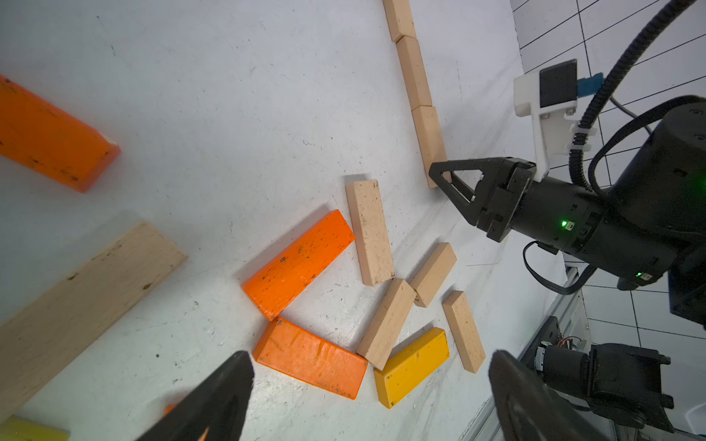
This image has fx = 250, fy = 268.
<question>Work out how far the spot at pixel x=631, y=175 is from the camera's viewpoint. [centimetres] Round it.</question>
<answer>Approx. 17 centimetres.</answer>
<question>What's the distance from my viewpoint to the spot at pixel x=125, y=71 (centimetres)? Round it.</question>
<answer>Approx. 14 centimetres.</answer>
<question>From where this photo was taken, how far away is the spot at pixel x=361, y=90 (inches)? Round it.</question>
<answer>Approx. 10 inches.</answer>
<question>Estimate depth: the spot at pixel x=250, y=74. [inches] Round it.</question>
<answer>Approx. 7 inches.</answer>
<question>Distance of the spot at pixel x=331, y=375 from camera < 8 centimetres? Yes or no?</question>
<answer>No.</answer>
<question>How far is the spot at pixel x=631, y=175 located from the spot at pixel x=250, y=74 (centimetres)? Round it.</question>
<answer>Approx. 28 centimetres.</answer>
